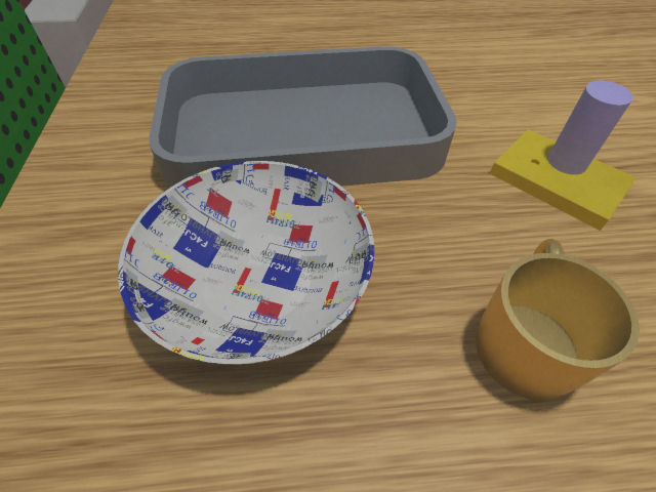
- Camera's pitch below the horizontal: 52°
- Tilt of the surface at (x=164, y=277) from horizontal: 38°
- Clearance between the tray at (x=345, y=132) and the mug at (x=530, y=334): 12 cm
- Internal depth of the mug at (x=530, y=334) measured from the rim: 5 cm
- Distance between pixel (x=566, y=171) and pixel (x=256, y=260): 28 cm
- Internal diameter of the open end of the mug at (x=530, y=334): 6 cm
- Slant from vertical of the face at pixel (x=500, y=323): 1°
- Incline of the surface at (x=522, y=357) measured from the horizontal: 89°
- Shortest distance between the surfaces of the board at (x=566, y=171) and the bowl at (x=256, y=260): 15 cm
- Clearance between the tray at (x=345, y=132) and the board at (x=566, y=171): 4 cm
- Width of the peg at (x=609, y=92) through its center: 3 cm
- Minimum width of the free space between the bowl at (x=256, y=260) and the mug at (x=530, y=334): 7 cm
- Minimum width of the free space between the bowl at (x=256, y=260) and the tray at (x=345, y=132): 1 cm
